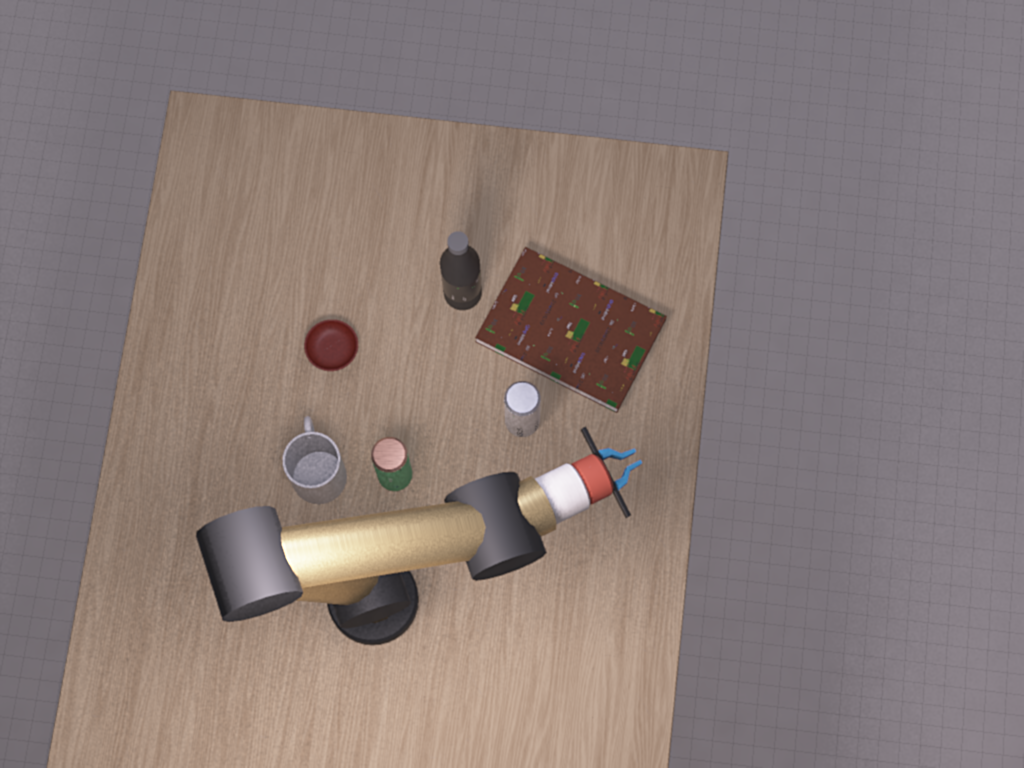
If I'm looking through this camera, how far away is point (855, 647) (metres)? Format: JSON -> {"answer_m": 3.54}
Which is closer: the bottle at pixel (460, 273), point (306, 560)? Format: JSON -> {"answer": "point (306, 560)"}
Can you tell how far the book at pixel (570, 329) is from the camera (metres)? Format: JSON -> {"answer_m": 2.95}
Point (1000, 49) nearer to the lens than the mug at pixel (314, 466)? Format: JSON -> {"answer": false}
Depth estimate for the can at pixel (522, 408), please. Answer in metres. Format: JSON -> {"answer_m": 2.80}
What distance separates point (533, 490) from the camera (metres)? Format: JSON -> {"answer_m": 2.49}
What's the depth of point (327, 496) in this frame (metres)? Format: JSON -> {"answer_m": 2.87}
